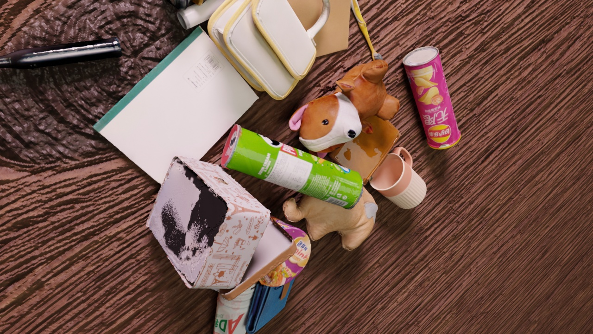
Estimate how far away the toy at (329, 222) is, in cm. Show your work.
Opposite edges: (286, 219), (378, 207)
Real size across the view ≈ 17.5 cm
Size in the image = √((378 − 286)² + (219 − 207)²) = 93 px
Focal length ≈ 430 px
Depth = focal length × real size ÷ size in the image = 430 × 17.5 ÷ 93 = 80.9 cm
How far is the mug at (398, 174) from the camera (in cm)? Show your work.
Opposite edges: (381, 163), (425, 196)
Real size across the view ≈ 11.5 cm
Size in the image = √((425 − 381)² + (196 − 163)²) = 55 px
Depth = focal length × real size ÷ size in the image = 430 × 11.5 ÷ 55 = 89.9 cm
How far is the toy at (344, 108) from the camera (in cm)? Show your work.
Opposite edges: (290, 129), (387, 62)
Real size across the view ≈ 20.4 cm
Size in the image = √((387 − 290)² + (129 − 62)²) = 118 px
Depth = focal length × real size ÷ size in the image = 430 × 20.4 ÷ 118 = 74.3 cm
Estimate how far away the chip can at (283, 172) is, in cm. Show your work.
Opposite edges: (225, 144), (361, 196)
Real size across the view ≈ 24.1 cm
Size in the image = √((361 − 225)² + (196 − 144)²) = 146 px
Depth = focal length × real size ÷ size in the image = 430 × 24.1 ÷ 146 = 71.0 cm
